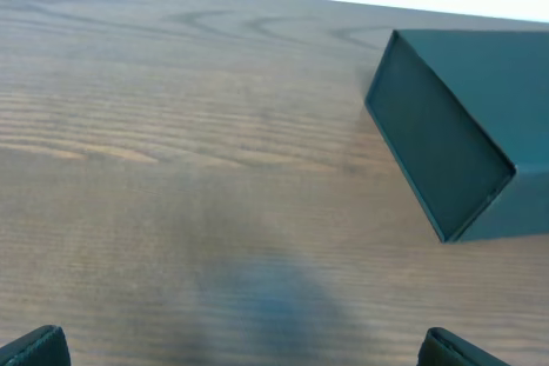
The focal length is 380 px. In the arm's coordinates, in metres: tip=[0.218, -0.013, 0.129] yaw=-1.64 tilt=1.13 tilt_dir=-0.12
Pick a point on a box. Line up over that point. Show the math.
Box: at (489, 100)
Going straight down, the gripper lands: below the picture
Offset right in the picture ≈ 0.184 m
Offset up in the picture ≈ 0.199 m
Picture right, in the arm's axes = (cos(yaw), sin(yaw)) = (cos(-1.64), sin(-1.64)) = (-0.069, -0.998)
Picture up, in the arm's axes = (-sin(yaw), cos(yaw)) = (0.998, -0.069)
Move = offset right × picture right + offset up × picture up = 0.184 × (-0.069, -0.998) + 0.199 × (0.998, -0.069) = (0.186, -0.197) m
Target = tip + move = (0.218, -0.013) + (0.186, -0.197) = (0.404, -0.210) m
Length of the move = √(0.186² + (-0.197)²) = 0.271 m
Lined up before the move (within 0.02 m)? 0.271 ≥ 0.02, so no
